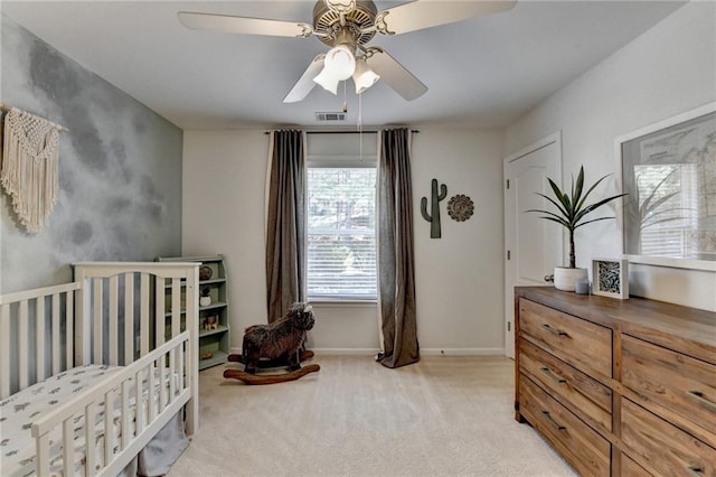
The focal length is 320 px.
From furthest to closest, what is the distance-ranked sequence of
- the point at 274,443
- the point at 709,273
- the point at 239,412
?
the point at 239,412, the point at 274,443, the point at 709,273

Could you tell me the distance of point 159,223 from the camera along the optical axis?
2990mm

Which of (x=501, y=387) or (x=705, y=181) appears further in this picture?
(x=501, y=387)

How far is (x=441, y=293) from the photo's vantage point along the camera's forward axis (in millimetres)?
3332

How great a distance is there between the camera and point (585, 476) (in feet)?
5.13

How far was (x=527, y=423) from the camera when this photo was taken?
2.09 m

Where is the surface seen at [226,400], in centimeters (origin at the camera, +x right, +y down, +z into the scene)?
(-98, 121, 243)

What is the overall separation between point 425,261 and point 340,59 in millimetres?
2450

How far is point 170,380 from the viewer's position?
6.03 ft

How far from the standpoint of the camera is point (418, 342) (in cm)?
329

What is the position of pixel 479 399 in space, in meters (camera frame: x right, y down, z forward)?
(0.91, 1.20, 2.42)

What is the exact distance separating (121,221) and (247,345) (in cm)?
140

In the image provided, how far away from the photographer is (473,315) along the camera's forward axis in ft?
11.0

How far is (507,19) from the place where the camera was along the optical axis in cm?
165

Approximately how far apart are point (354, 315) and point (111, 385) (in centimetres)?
225

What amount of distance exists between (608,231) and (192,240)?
354cm

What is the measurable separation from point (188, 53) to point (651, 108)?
2625 millimetres

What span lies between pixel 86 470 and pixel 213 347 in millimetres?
2099

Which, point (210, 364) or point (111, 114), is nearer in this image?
point (111, 114)

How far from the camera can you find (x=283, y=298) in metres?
3.19

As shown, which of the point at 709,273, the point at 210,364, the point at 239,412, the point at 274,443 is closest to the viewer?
the point at 709,273

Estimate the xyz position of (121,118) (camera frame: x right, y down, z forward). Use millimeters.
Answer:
(-1813, -921, 2480)

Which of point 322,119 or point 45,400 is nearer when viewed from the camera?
point 45,400
